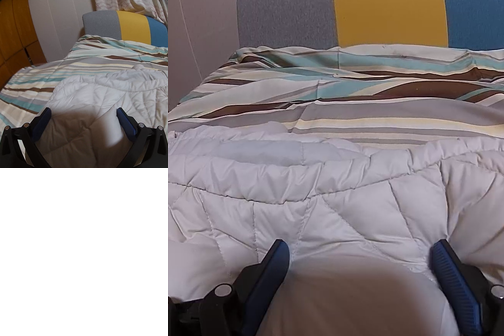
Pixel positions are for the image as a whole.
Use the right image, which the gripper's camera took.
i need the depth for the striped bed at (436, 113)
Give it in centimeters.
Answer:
Looks like 24.3 centimeters.
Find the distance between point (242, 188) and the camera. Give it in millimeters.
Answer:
About 129 millimeters from the camera.
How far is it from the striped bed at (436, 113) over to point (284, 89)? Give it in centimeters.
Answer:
roughly 28.1 centimeters
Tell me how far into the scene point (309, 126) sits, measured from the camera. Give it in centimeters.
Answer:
25.9 centimeters.
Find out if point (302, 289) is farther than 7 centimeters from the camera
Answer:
Yep
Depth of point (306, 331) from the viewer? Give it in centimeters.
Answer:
Approximately 7.4 centimeters.
